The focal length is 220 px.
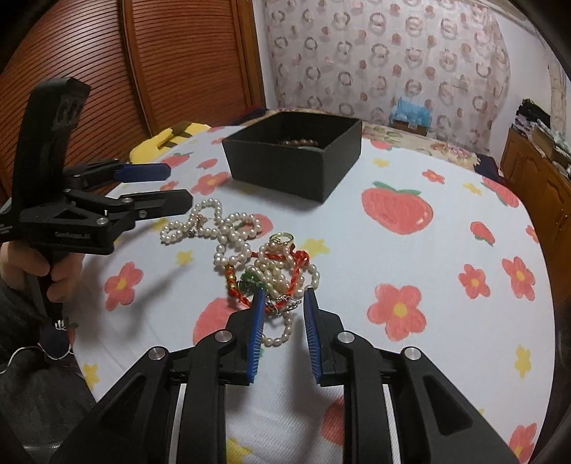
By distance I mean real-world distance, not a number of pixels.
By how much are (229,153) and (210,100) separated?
1.03m

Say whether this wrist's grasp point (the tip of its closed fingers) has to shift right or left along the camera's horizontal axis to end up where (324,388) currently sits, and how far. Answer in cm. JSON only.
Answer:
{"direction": "right", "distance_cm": 2.2}

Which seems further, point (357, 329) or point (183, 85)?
point (183, 85)

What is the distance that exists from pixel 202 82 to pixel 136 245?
108.6 cm

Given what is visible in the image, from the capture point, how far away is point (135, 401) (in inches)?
1.76

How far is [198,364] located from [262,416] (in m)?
0.07

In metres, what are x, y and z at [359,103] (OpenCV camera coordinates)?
(0.702, -1.286, 1.686)

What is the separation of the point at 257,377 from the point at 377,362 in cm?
8.1

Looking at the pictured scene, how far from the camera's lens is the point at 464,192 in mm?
209

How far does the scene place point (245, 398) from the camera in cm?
10.4

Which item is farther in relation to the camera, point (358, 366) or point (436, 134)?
point (436, 134)

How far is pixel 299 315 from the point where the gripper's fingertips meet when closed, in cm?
1.9

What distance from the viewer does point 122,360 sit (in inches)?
4.66

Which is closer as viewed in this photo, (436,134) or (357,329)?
(357,329)

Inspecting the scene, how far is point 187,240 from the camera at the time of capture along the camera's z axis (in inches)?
7.98

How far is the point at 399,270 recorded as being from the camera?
6.02 inches

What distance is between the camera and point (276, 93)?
6.545ft

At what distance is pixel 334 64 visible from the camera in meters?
1.50

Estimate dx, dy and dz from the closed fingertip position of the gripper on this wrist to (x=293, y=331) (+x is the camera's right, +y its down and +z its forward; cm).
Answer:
(0.5, 2.2, 0.3)

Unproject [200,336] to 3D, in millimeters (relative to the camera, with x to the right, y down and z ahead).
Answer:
(-58, 66, 135)

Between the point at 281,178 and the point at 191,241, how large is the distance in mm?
111

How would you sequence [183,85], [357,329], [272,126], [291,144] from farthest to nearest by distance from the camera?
[183,85], [272,126], [291,144], [357,329]

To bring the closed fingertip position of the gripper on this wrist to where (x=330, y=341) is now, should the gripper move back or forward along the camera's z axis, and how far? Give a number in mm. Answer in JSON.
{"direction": "back", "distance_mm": 52}

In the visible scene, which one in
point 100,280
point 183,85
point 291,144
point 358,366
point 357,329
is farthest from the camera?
point 183,85

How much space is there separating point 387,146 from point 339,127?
10.3 cm

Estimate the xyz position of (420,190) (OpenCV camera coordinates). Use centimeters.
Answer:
(16.0, -6.0, 21.9)

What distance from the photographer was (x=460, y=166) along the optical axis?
0.80 meters
